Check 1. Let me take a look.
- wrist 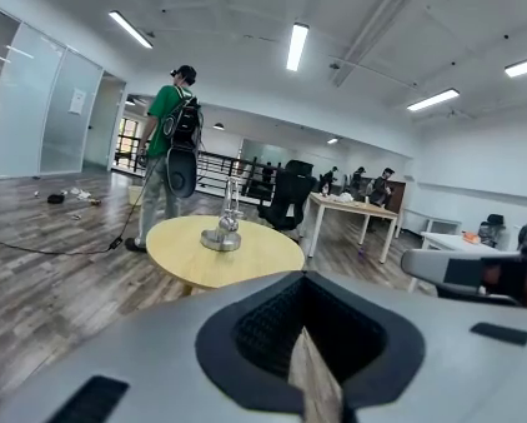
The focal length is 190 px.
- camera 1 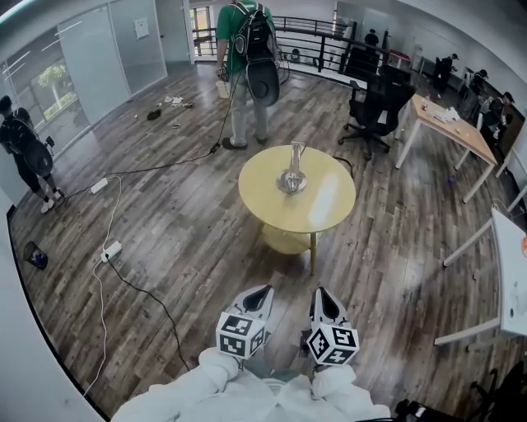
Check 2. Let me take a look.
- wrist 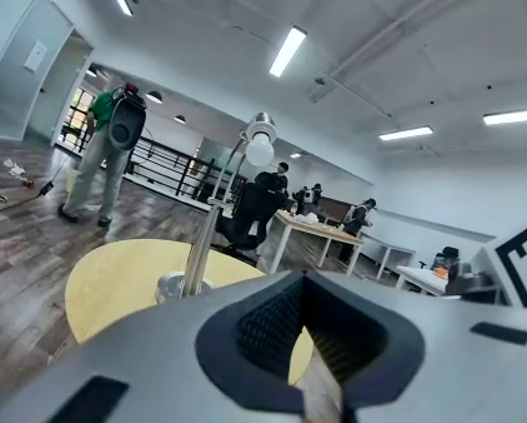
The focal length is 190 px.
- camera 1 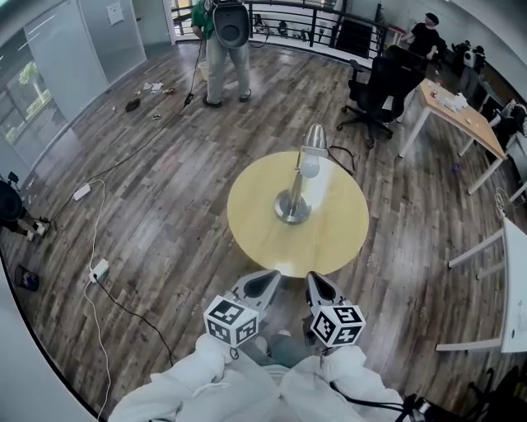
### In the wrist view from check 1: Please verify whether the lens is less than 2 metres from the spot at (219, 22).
No.

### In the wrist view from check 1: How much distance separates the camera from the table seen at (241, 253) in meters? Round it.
Roughly 0.7 metres.

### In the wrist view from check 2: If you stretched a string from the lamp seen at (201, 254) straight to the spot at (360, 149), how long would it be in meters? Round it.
Roughly 5.2 metres.

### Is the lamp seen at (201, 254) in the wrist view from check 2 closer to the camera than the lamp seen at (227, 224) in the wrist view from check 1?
Yes.

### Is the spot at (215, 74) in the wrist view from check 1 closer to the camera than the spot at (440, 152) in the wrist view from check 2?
No.

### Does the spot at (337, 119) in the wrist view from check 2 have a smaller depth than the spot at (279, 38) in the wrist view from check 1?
No.

